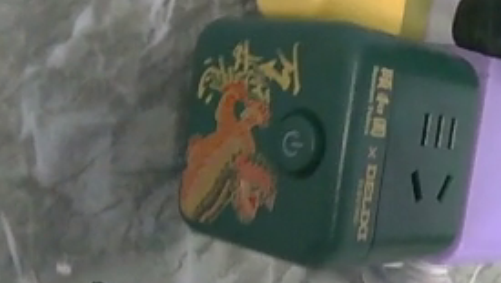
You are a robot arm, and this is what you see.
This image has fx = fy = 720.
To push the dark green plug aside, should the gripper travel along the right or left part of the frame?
Right
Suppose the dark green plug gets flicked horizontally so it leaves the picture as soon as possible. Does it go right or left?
Right
